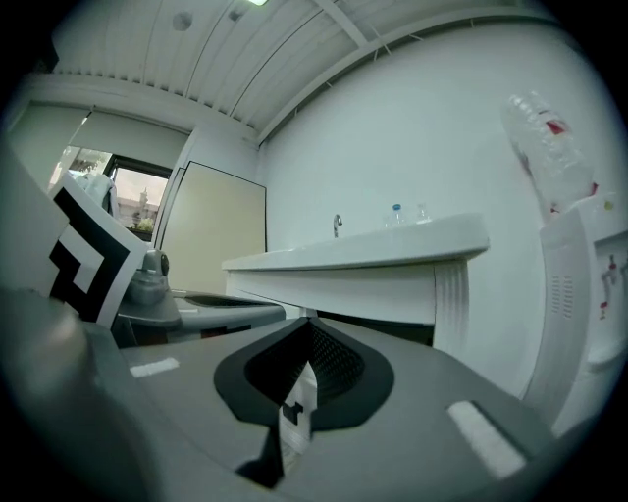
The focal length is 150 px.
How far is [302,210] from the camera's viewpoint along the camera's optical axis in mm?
1151

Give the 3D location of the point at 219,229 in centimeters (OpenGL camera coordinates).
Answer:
(-84.0, 16.5, -117.9)

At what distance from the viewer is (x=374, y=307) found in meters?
0.243

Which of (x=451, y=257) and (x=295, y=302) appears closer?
(x=451, y=257)

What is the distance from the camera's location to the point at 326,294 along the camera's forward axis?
318 millimetres

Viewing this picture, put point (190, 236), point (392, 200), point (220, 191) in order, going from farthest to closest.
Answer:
point (220, 191) > point (190, 236) > point (392, 200)

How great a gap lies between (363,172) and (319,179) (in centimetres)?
37.0

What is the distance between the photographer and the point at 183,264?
89.3 centimetres

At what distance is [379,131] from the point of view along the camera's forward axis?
0.749 metres

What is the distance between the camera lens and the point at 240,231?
4.360ft

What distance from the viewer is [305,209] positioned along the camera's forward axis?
112.7cm

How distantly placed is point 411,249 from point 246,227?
146.0 cm

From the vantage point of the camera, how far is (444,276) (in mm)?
173

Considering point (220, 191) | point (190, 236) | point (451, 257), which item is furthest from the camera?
point (220, 191)

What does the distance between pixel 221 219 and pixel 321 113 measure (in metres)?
1.432

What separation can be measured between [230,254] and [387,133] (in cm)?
147.4

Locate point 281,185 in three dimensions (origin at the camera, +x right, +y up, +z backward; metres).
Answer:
(-0.342, 0.651, -1.448)

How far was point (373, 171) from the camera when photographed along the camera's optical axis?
0.764 m

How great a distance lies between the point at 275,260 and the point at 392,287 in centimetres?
28.5

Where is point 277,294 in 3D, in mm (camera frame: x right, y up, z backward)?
(-114, -143, -439)

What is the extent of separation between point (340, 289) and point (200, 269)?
1.169 meters

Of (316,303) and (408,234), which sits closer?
(408,234)
